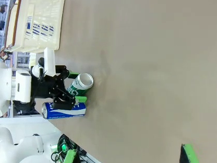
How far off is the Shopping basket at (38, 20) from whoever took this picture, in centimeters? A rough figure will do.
about 69 centimeters

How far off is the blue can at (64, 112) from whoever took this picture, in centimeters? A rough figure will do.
about 50 centimeters

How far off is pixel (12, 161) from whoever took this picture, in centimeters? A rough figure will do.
about 73 centimeters

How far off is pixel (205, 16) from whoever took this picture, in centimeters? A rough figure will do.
about 26 centimeters

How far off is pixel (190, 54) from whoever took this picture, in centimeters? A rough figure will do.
about 29 centimeters

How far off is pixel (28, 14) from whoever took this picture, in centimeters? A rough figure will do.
about 67 centimeters

